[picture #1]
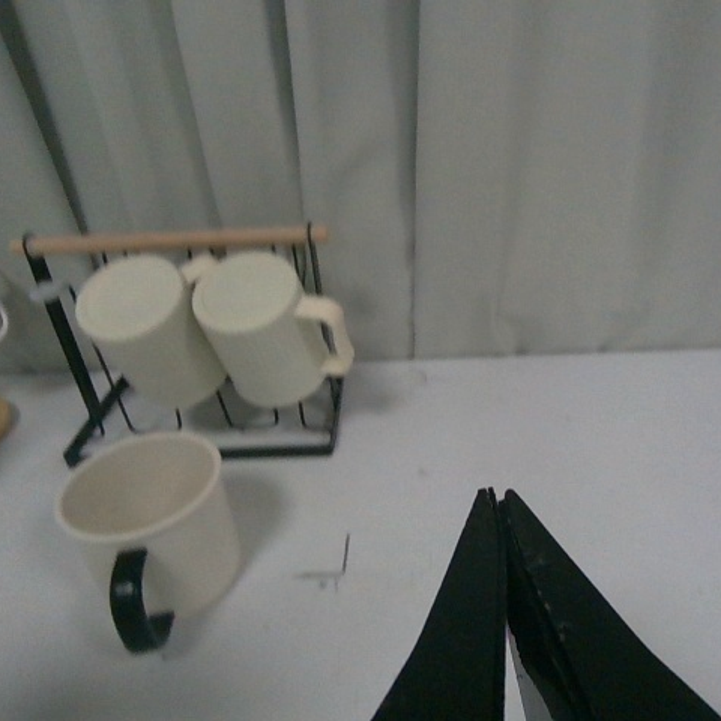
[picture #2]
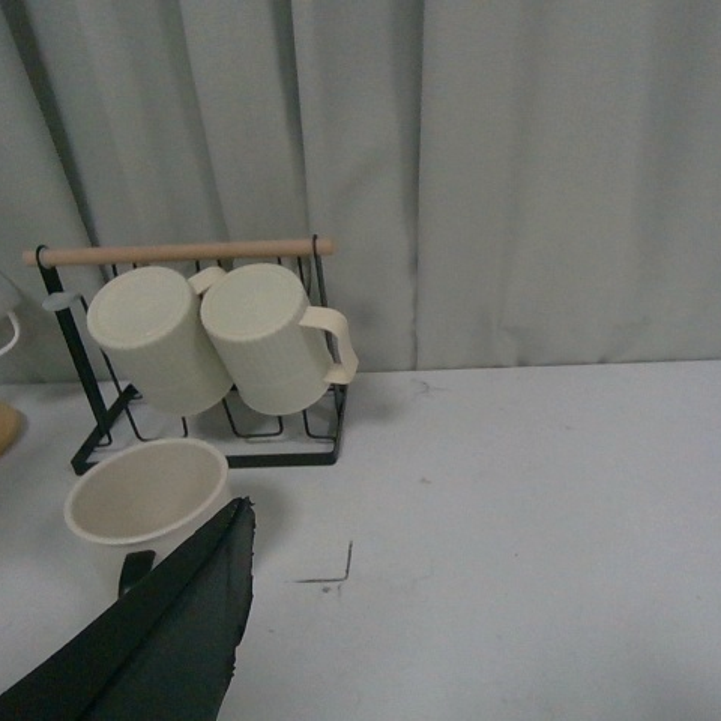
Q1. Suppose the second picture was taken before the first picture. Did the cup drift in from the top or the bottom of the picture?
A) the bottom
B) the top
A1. B

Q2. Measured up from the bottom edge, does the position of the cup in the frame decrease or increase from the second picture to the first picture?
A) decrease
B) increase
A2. A

